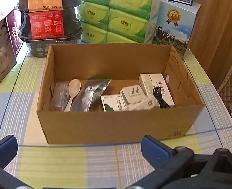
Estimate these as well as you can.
Let me know the depth of the counter at (58, 165). Measure in cm.
37.8 centimetres
Need to know how much deeper the surface at (167, 46) is than the cardboard box at (116, 124). Measure in cm.
13.7 centimetres
Can you tell how far the surface at (164, 182) is from the camera? Measure in cm.
6.9 centimetres
The surface at (145, 111) or the surface at (210, 98): which one is farther away from the camera?
the surface at (210, 98)
